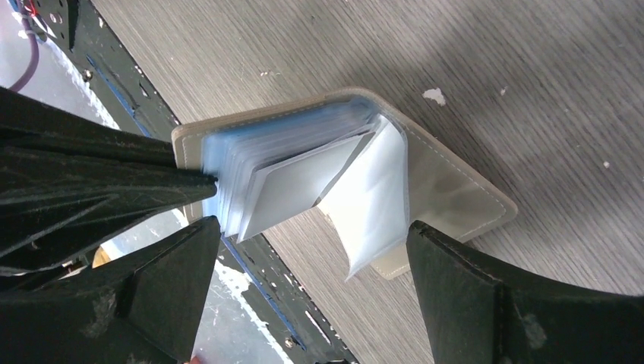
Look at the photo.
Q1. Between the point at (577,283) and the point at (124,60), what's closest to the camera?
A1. the point at (577,283)

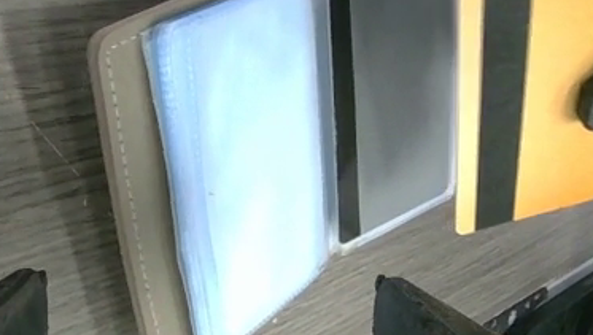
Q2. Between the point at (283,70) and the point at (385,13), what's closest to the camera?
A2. the point at (283,70)

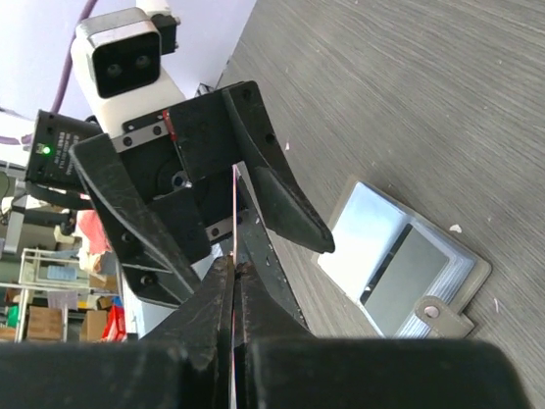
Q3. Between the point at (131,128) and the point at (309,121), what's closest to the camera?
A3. the point at (131,128)

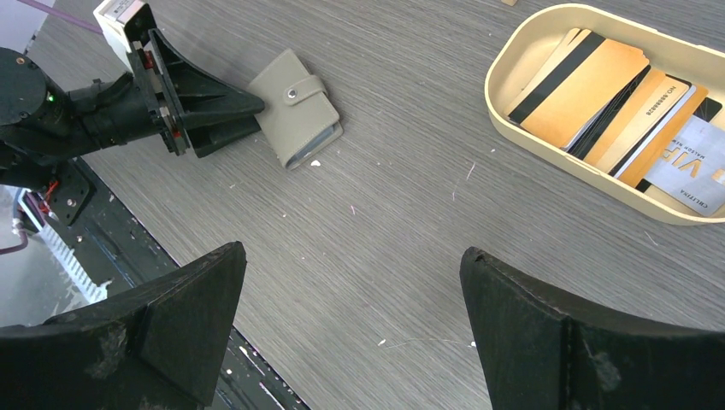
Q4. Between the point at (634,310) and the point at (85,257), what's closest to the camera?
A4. the point at (634,310)

